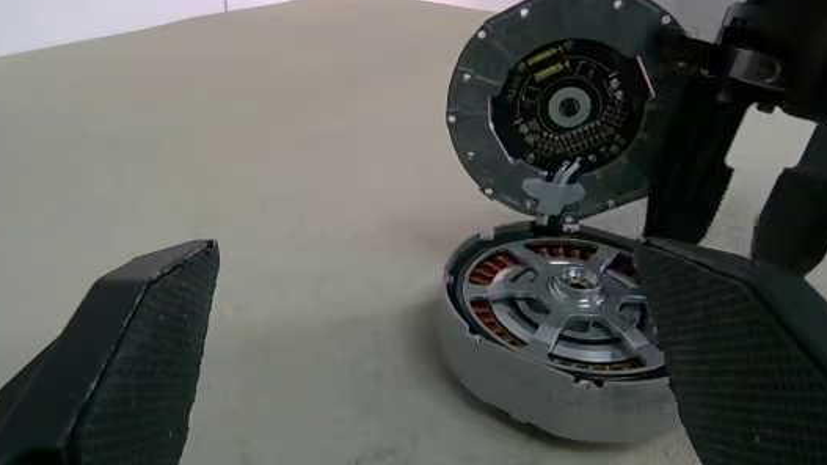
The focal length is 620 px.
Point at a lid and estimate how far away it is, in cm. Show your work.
Position in the image: (557, 95)
Opposite edges: (453, 76), (664, 118)
Size in pixels = √((664 - 453)² + (118 - 76)²) = 215 px
True size ≈ 6.8 cm
Depth = focal length · true size / size in pixels = 620 · 6.8 / 215 = 19.6 cm
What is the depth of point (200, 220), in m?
0.32
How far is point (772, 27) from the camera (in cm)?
16.9
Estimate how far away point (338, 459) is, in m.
0.18
